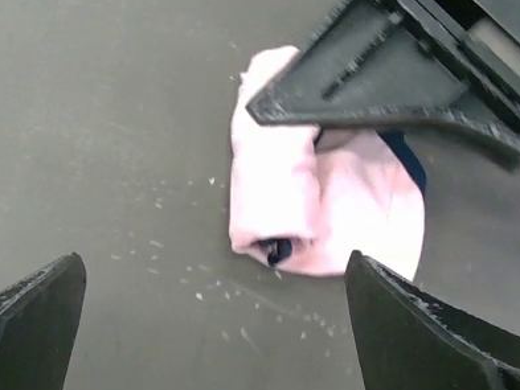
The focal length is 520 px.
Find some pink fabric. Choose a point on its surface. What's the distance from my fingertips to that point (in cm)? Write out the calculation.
Where the fingertips would meet: pixel (214, 273), depth ~ 14.9 cm
Pink fabric: pixel (347, 197), depth ~ 25.3 cm
Forward = object depth - fingertip depth = 25.3 - 14.9 = 10.4 cm
Right of the fingertips ~ 6.2 cm
Down from the fingertips ~ -2.3 cm
Straight-line distance = sqrt(forward**2 + right**2 + down**2) = sqrt(10.4**2 + 6.2**2 + (-2.3)**2) = 12.3 cm
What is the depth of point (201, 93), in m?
0.261
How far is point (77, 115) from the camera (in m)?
0.246
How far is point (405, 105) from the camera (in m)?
0.216
